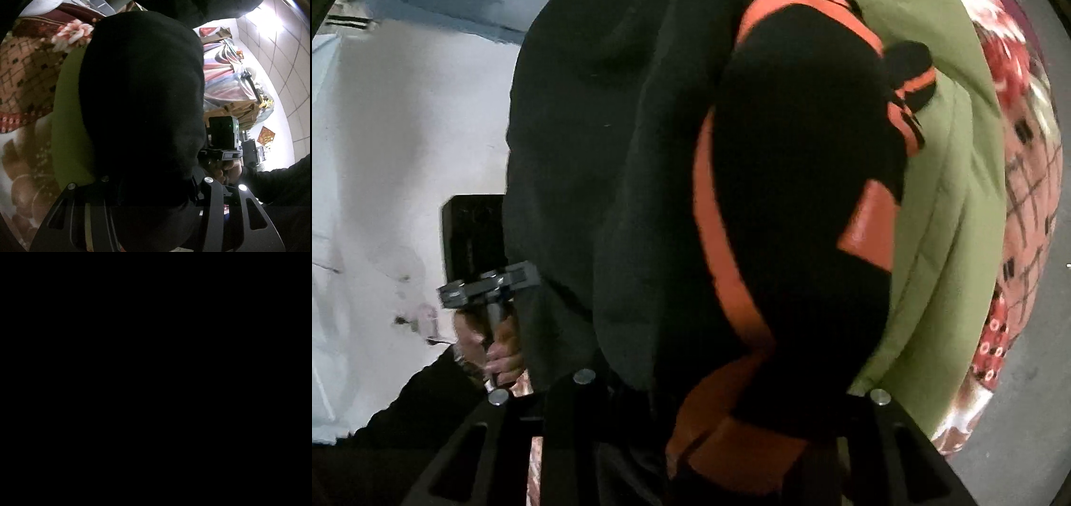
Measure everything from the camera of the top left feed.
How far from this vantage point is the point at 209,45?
194.0 centimetres

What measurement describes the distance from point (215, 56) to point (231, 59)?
1.131 feet

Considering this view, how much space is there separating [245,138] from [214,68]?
178.5cm

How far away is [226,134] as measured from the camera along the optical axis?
0.256 metres

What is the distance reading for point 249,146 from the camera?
2.188 meters

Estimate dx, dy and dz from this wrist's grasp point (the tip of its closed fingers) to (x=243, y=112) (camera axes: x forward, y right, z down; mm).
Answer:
(1161, 1182, -248)

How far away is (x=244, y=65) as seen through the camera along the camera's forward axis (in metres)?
1.855

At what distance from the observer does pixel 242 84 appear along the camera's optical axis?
1547 mm

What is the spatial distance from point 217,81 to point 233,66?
505mm

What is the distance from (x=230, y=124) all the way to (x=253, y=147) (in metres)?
2.889

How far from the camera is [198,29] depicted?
2.395m

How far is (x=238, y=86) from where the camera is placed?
1574 millimetres

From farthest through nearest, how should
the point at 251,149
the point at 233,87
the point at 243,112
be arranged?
the point at 251,149 → the point at 233,87 → the point at 243,112

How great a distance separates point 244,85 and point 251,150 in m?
1.597

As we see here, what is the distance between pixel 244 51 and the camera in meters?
1.926

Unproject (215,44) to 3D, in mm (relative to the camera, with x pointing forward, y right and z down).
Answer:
(1878, 1274, -1810)

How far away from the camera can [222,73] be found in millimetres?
1749

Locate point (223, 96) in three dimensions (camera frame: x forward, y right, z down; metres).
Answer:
(1.696, 1.094, -0.523)

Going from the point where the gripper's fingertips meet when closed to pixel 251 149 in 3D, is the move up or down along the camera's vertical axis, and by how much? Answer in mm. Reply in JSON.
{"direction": "down", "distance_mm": 473}

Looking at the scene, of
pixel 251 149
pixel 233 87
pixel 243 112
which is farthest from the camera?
pixel 251 149

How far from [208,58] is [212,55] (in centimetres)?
9.9

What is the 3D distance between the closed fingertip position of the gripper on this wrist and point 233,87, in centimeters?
209.2

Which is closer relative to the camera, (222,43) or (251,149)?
(222,43)

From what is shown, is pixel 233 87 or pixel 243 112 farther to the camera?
pixel 233 87

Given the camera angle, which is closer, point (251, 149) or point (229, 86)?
point (229, 86)

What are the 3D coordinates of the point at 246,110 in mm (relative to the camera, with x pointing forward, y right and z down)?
(1273, 1211, -232)
